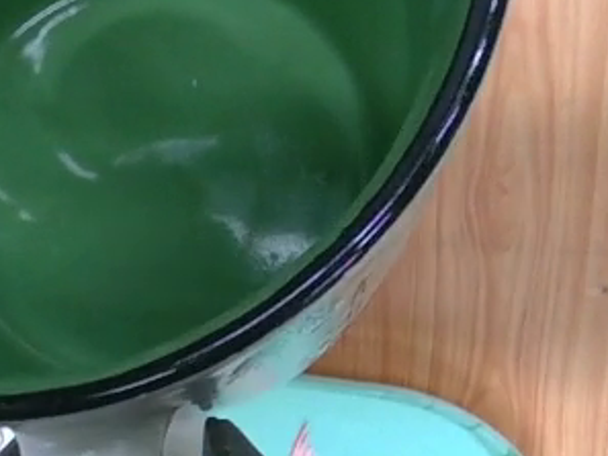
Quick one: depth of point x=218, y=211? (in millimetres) Approximately 169mm
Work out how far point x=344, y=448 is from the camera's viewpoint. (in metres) Approximately 0.240m
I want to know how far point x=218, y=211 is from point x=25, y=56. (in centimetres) Approximately 4.8cm
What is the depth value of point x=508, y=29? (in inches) Approximately 7.9in
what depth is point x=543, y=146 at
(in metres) Approximately 0.208m
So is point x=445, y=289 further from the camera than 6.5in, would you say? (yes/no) Yes
